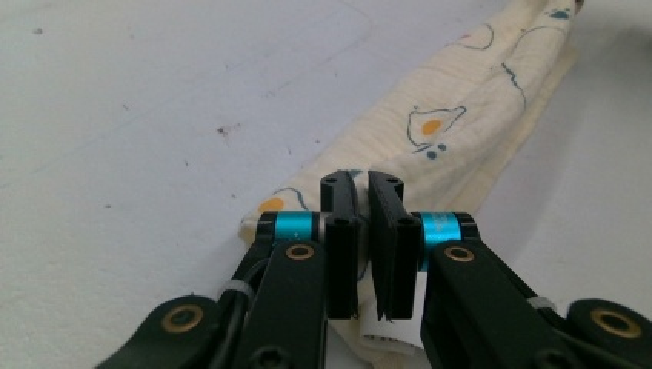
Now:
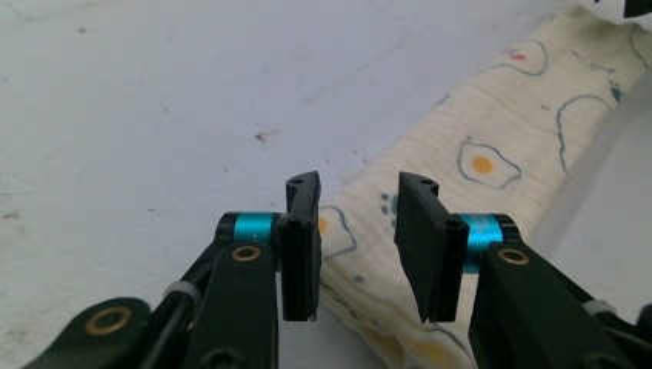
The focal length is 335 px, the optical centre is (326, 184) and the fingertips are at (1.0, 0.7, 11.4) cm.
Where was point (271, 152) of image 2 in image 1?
[233, 145]
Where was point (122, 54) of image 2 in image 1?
[81, 54]
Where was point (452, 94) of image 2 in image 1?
[406, 76]
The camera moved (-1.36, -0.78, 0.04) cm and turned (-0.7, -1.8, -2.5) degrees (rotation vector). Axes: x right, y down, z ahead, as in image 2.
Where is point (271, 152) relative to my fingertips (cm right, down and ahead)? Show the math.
Same point in image 1: (233, 145)
Lens distortion: small
With the camera's turn undone = (233, 145) rotated by (0.7, 1.8, 2.5) degrees = (246, 137)
Parallax in x = 246 - 271 = -25 px
Pixels from centre = 246 - 326 = -80 px
Depth = (focal length * move right - pixels from centre * move ahead) / parallax = (335 * (-1.36) - (-80) * 0.04) / (-25) = (-455.6 - (-3.2)) / (-25) = -452.4 / (-25) = 18.1 cm
Right of the camera = (x - centre x) * depth / focal length = (271 - 326) * 18.1 / 335 = -3.0 cm
Down from the camera = (y - centre y) * depth / focal length = (152 - 184) * 18.1 / 335 = -1.7 cm
From the fingertips = (right, down, depth) - fingertips = (-3.0, -1.7, 18.1) - (1.0, 0.7, 11.4) = (-4.0, -2.4, 6.7) cm
Between the fingers? no
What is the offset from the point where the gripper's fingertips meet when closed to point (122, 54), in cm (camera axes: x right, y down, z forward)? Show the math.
Same point in image 1: (81, 54)
Lens distortion: small
With the camera's turn undone = (81, 54) rotated by (0.7, 1.8, 2.5) degrees = (101, 42)
Parallax in x = 101 - 122 = -21 px
Pixels from centre = 101 - 326 = -225 px
Depth = (focal length * move right - pixels from centre * move ahead) / parallax = (335 * (-1.36) - (-225) * 0.04) / (-21) = (-455.6 - (-9)) / (-21) = -446.6 / (-21) = 21.3 cm
Right of the camera ≈ -13.1 cm
Down from the camera ≈ -8.4 cm
From the fingertips = (right, down, depth) - fingertips = (-13.1, -8.4, 21.3) - (1.0, 0.7, 11.4) = (-14.1, -9.1, 9.9) cm
Between the fingers? no
